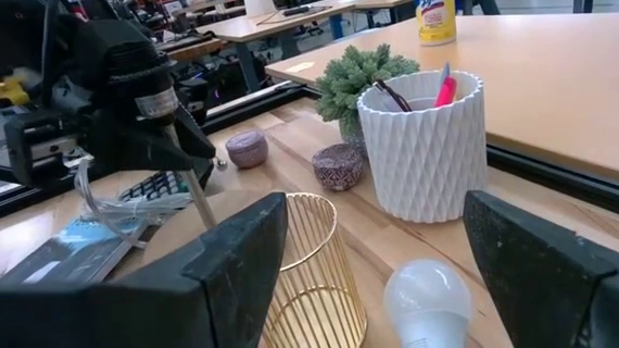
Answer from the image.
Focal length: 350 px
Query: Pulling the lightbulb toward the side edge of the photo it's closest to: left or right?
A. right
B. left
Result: A
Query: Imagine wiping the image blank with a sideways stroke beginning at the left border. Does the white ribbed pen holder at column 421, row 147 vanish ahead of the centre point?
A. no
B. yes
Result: A
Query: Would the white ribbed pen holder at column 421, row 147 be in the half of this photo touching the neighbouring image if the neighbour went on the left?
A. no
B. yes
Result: A
